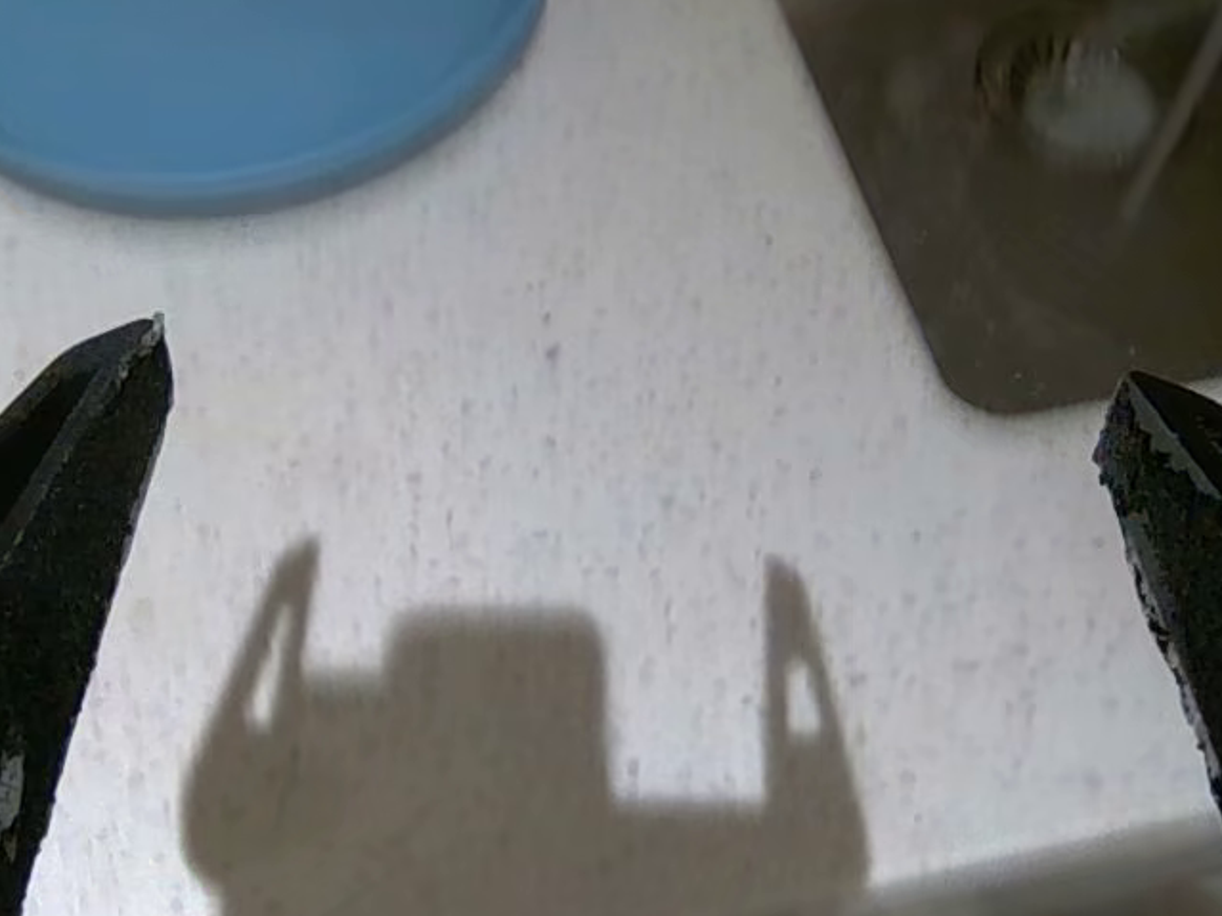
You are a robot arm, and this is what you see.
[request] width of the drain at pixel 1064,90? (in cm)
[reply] 10.4 cm
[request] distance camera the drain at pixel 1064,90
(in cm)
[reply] 68.8 cm
